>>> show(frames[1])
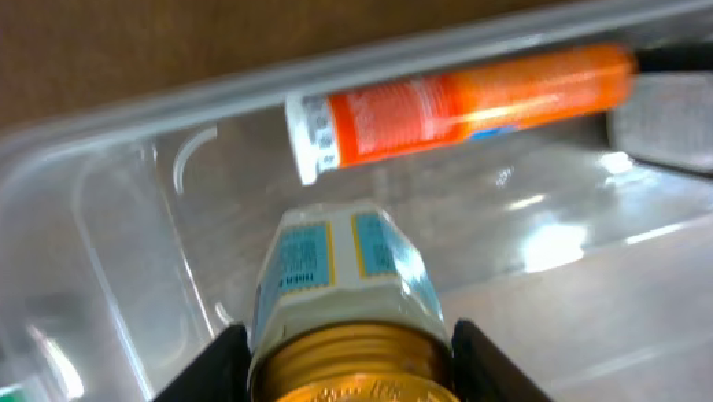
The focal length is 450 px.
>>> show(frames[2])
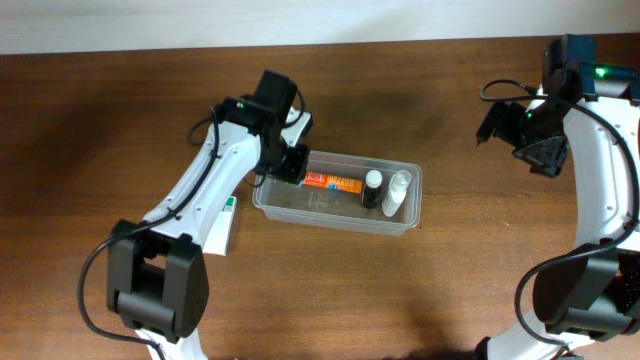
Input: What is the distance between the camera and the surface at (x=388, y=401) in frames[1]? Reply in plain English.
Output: Depth: 7.1 cm.
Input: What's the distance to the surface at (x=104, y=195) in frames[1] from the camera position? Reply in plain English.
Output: Roughly 18.3 cm from the viewpoint.
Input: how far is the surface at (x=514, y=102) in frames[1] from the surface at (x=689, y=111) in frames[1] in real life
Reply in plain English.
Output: Straight line: 6.4 cm.
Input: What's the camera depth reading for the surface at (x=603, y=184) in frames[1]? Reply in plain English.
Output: It's roughly 22.3 cm from the lens.
